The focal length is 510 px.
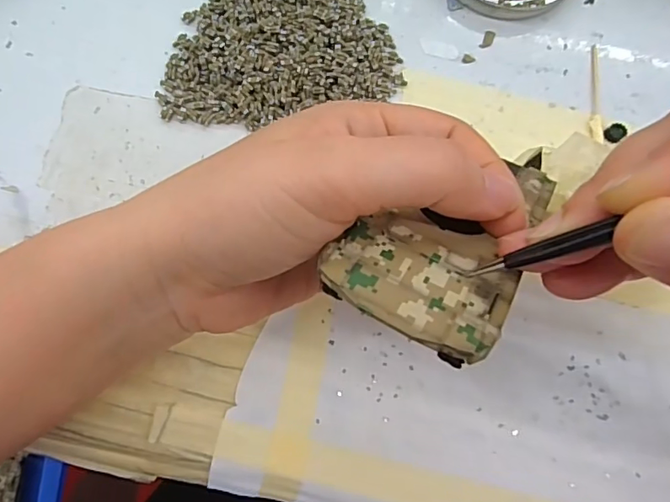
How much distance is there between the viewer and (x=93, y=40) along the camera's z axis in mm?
241

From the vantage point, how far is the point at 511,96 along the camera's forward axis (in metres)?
0.261

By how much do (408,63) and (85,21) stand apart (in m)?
0.169

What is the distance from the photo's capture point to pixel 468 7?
0.269 metres

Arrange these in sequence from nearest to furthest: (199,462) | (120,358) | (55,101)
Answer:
(120,358) < (199,462) < (55,101)

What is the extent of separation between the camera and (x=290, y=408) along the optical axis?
21.7cm

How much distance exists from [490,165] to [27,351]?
15.2 centimetres

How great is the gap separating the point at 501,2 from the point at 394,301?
212 millimetres

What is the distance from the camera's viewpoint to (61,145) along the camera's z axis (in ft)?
0.757

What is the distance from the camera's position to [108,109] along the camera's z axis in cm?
23.6

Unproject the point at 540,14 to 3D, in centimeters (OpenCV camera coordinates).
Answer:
(10.9, -12.7, 27.3)

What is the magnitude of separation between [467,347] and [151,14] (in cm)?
22.5

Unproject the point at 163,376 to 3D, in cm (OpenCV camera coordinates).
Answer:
(-7.1, 5.1, 21.0)

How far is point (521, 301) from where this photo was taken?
0.241m

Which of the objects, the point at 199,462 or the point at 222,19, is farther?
the point at 222,19

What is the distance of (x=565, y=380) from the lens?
23.6cm

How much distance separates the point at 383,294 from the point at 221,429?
113 mm

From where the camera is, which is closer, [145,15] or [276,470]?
[276,470]

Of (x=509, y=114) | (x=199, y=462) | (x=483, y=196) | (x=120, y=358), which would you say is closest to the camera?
(x=483, y=196)

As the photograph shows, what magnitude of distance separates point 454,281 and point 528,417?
117mm

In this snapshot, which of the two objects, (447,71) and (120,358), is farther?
(447,71)

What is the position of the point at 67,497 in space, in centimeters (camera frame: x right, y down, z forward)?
(-30.1, 27.4, 57.6)

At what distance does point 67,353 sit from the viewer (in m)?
0.154
